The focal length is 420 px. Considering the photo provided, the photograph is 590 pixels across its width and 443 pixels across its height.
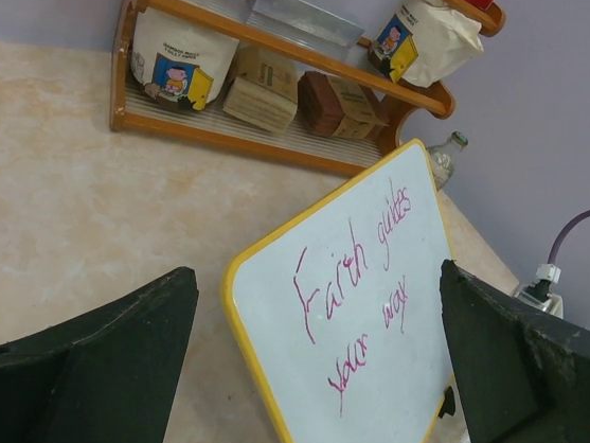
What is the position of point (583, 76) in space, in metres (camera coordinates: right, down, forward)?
(0.495, -0.249, 0.683)

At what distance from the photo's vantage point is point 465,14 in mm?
582

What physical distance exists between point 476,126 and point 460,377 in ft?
2.664

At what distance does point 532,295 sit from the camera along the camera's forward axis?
0.451 m

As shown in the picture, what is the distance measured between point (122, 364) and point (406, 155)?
406 mm

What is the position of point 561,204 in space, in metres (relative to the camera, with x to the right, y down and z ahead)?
(0.494, -0.032, 0.740)

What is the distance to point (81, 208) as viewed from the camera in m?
0.429

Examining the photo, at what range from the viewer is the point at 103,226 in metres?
0.428

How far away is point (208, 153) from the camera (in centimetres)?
57.0

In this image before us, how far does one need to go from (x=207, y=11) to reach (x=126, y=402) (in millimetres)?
475

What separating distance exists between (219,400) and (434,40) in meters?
0.535

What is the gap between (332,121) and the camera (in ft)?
2.241

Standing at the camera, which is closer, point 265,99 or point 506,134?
point 265,99

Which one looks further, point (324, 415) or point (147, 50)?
point (147, 50)

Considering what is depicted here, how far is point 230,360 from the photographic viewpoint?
1.317ft

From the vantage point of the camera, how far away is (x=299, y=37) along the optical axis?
0.591 meters

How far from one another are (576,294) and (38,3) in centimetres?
96.8

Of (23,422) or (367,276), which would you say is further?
(367,276)

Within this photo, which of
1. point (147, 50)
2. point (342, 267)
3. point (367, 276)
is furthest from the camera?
point (147, 50)

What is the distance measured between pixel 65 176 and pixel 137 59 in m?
0.183

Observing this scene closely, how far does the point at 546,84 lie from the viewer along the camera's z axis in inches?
28.56

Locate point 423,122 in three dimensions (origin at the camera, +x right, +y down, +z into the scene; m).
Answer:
(0.285, -0.221, 0.908)

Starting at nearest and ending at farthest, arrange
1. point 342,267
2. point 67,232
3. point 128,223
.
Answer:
1. point 342,267
2. point 67,232
3. point 128,223
